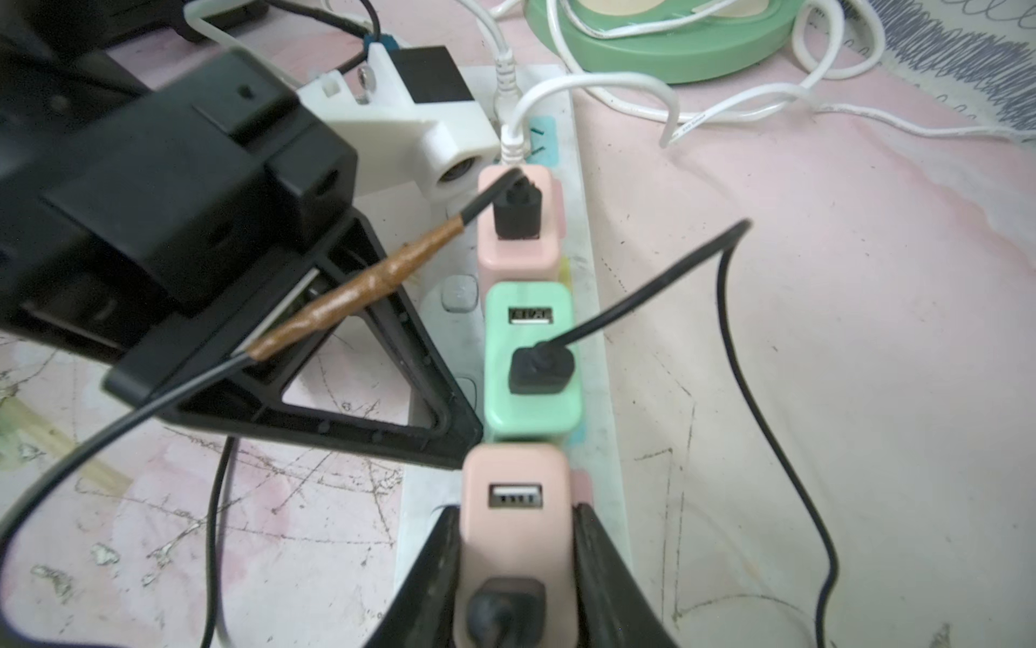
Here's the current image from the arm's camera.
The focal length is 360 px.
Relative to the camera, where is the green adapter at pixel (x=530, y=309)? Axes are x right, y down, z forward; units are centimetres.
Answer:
(0.5, -0.3, 10.2)
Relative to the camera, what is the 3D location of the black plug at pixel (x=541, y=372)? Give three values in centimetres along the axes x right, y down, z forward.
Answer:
(0.7, 1.2, 8.6)
